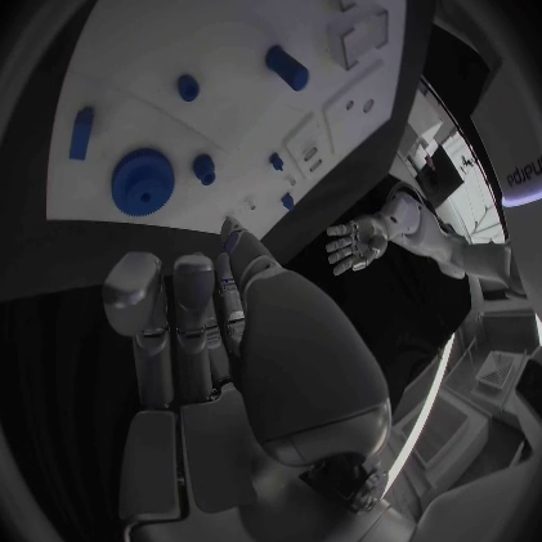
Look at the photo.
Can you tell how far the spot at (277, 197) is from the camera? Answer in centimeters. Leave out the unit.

31.6

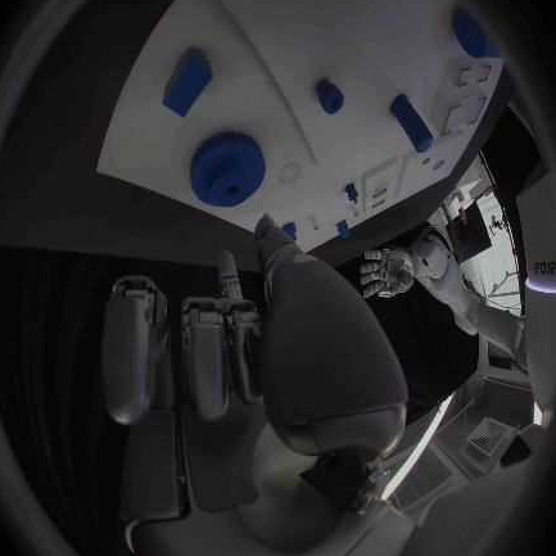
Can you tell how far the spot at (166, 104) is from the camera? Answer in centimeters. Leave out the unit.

5.0

